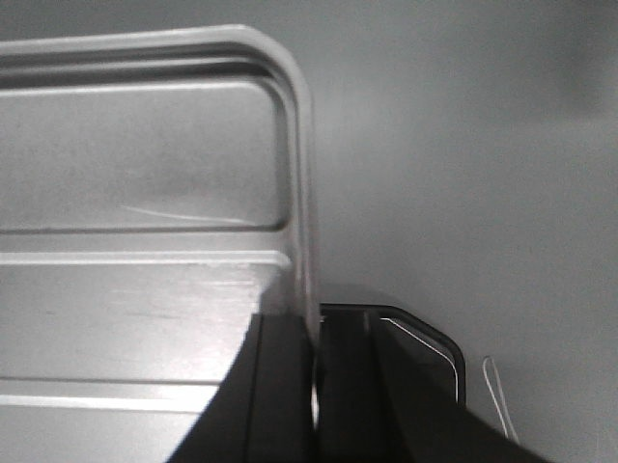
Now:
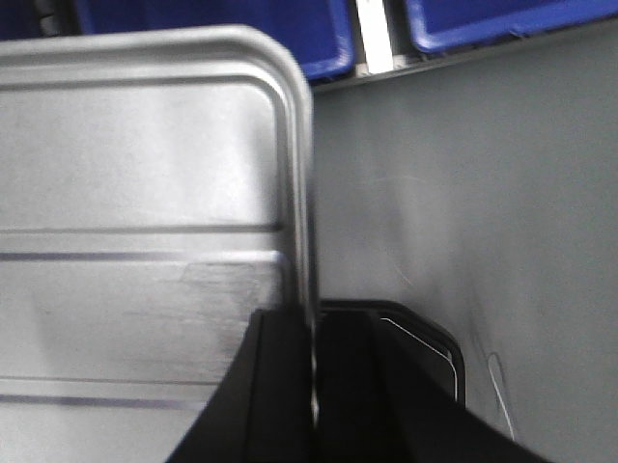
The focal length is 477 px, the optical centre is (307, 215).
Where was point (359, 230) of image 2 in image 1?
[361, 230]
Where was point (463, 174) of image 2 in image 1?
[465, 174]
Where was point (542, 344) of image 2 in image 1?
[543, 344]
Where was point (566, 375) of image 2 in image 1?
[567, 375]
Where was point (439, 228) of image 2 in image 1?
[441, 228]
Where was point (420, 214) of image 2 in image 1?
[422, 214]
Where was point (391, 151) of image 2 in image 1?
[393, 152]
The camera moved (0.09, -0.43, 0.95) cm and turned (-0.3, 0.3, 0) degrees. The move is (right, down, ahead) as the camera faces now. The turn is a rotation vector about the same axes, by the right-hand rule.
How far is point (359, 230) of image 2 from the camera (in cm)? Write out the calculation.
Same point in image 1: (361, 230)
Lens distortion: small
Without the rotation = (361, 230) rotated by (0.3, -0.3, 0) degrees = (358, 227)
Disparity in y = 227 - 230 = -3 px, too small to triangulate
Depth ~ 99.5 cm
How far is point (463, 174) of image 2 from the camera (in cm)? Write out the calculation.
Same point in image 1: (465, 174)
Lens distortion: small
Without the rotation = (465, 174) rotated by (0.3, -0.3, 0) degrees = (462, 172)
Disparity in y = 172 - 174 = -2 px, too small to triangulate
Depth ~ 95.8 cm
